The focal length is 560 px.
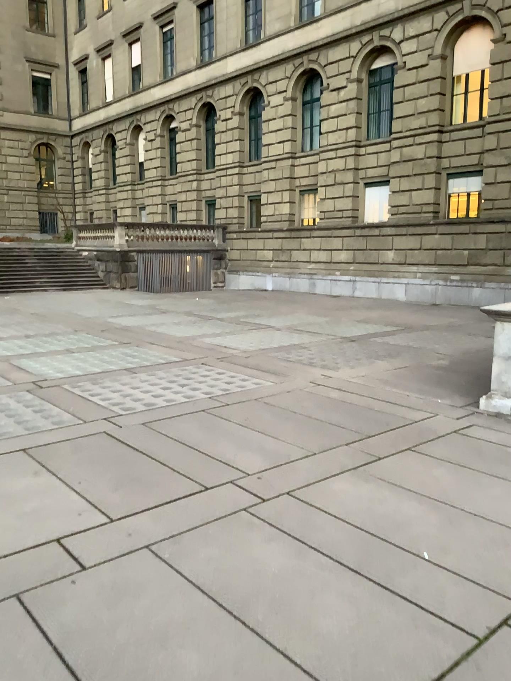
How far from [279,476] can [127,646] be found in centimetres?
203

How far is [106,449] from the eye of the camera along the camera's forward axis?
480 cm

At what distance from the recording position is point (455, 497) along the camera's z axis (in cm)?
395

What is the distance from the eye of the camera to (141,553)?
321cm

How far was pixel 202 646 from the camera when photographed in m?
2.45

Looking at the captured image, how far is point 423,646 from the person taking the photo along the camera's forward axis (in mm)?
2475

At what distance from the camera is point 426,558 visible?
3.18 metres

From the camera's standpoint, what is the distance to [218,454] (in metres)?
4.75

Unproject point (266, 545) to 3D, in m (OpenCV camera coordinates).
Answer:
(0.07, 1.25, 3.32)

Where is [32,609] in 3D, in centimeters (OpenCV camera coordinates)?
(-106, 131, 268)

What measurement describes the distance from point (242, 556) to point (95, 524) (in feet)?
3.25

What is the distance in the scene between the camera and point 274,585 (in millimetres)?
2922

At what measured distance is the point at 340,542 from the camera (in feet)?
11.0

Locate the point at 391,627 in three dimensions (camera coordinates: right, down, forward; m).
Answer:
(0.63, 1.36, 2.60)

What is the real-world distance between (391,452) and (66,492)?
2627 mm
